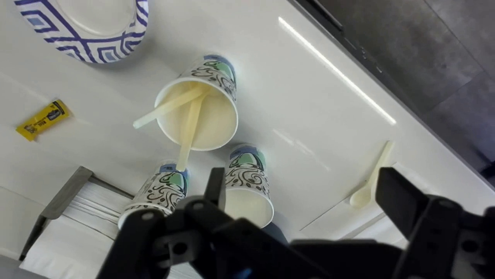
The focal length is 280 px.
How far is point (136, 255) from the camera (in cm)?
8.7
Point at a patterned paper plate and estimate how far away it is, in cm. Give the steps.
Position in the image: (108, 50)
Opposite edges: (35, 32), (145, 32)
Size in the image = 145 - 35 = 110 px
Physical size ≈ 13.0 cm
Distance = focal length · physical size / size in the image = 280 · 13.0 / 110 = 33.1 cm
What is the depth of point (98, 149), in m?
0.48
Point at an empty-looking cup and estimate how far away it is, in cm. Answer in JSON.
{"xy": [249, 207], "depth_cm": 37.9}
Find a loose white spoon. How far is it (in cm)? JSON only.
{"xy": [369, 186], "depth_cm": 47.5}
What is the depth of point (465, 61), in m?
1.21
